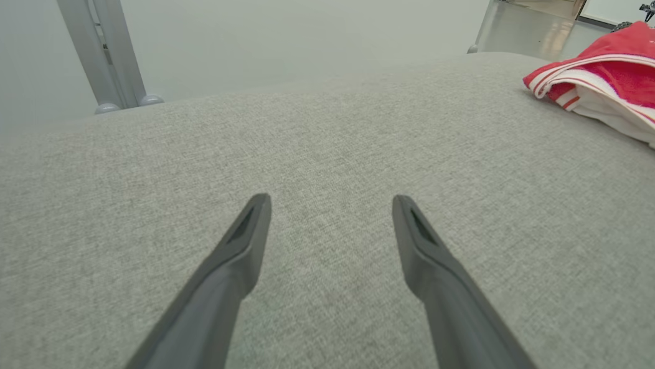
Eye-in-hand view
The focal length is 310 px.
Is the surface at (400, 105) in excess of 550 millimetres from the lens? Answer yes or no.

No

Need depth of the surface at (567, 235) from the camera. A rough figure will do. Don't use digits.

One hundred forty-nine millimetres

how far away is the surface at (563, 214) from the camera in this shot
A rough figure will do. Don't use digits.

One hundred sixty-one millimetres

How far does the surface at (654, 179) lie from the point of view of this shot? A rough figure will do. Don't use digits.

Two hundred millimetres

